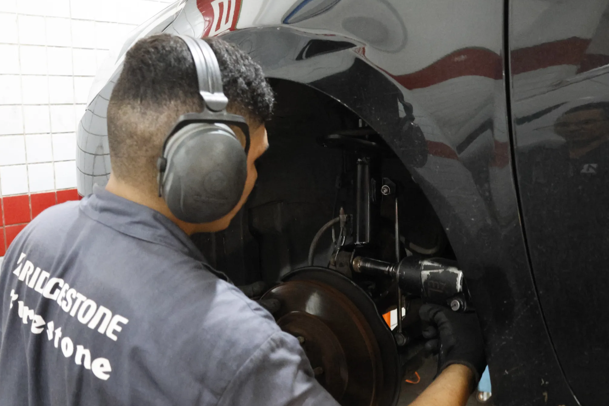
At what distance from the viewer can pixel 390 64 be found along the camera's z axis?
2.41 ft

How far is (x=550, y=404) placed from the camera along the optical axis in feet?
2.27

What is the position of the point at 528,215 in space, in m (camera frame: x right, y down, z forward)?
(0.28, 0.02, 0.67)

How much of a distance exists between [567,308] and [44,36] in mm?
2121

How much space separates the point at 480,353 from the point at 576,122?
44 centimetres

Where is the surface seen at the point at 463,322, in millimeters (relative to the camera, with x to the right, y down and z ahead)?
(279, 210, 930)

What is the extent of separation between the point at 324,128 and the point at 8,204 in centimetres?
146

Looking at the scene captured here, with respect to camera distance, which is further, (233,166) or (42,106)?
(42,106)

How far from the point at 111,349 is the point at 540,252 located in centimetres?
54

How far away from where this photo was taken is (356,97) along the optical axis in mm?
785

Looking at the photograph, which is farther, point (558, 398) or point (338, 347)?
point (338, 347)

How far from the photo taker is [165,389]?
23.3 inches

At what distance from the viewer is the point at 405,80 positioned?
0.72 m

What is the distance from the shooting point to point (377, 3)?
2.45 ft

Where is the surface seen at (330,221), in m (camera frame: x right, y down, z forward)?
(0.06, 0.04, 1.20)

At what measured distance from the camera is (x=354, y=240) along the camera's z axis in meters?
1.14

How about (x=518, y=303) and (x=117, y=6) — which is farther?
(x=117, y=6)

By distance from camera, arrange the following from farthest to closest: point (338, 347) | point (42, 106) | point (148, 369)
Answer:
point (42, 106), point (338, 347), point (148, 369)

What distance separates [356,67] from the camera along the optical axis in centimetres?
77

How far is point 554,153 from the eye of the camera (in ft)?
2.10

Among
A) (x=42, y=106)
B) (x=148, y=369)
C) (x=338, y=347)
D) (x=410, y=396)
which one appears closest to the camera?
(x=148, y=369)

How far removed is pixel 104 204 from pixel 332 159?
2.26 feet

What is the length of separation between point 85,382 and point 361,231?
24.7 inches
